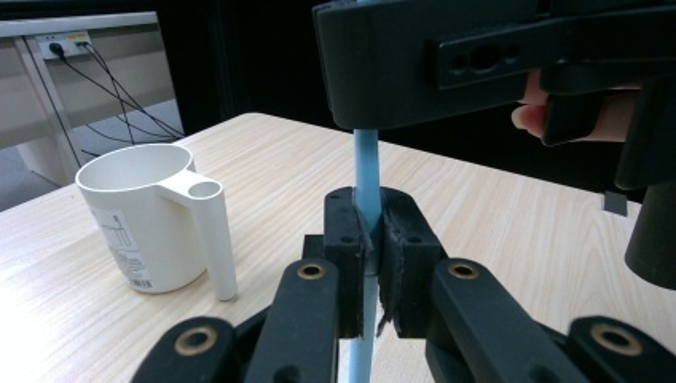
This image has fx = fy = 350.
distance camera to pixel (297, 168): 44.4 centimetres.
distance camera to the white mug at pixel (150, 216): 22.8 centimetres.
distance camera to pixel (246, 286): 27.7 centimetres.
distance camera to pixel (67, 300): 26.4 centimetres.
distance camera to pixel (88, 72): 134.5 centimetres.
